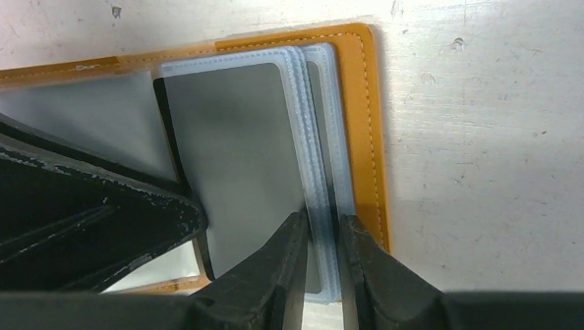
the spot at [267, 54] camera distance:
13.6 centimetres.
sensor-to-spot at [180, 230] distance:
16.2 centimetres.
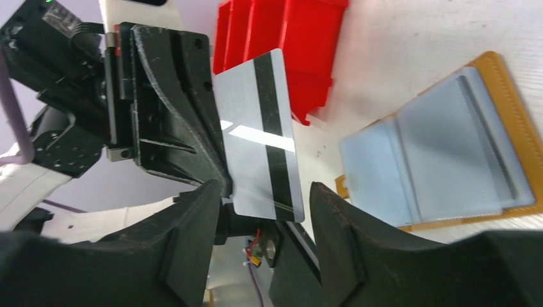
the spot at [478, 86] camera distance:
18.2 centimetres.
sensor-to-spot at [321, 220] distance:
11.7 centimetres.
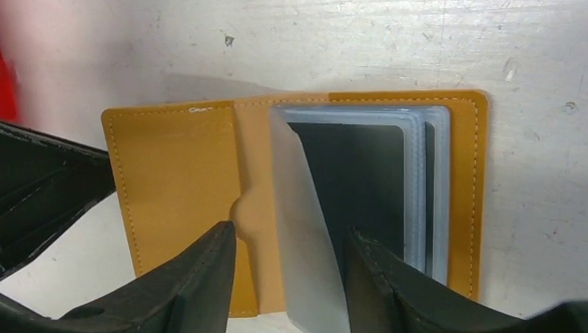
the spot at [327, 135] camera distance:
16.7 centimetres.
sensor-to-spot at [21, 48] distance:
26.8 centimetres.
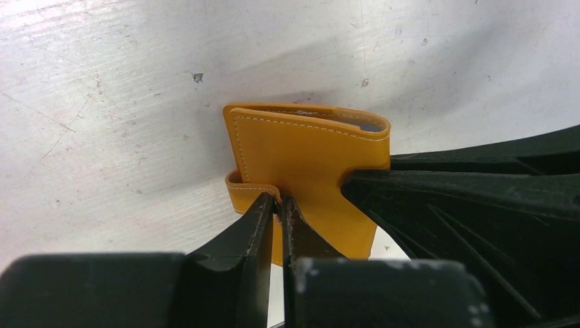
the spot at [46, 208] camera distance:
14.6 centimetres.
sensor-to-spot at [546, 301] distance:
9.3 centimetres.
